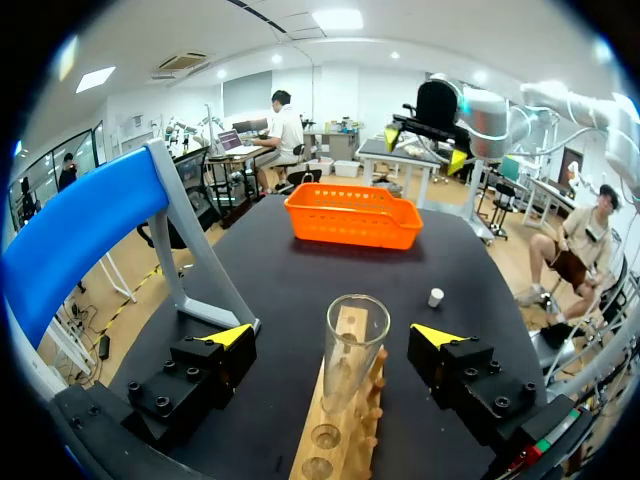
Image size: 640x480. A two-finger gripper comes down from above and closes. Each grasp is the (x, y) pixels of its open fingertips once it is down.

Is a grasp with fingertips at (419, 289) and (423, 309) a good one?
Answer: No

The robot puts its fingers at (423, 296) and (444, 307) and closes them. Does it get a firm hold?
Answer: Yes

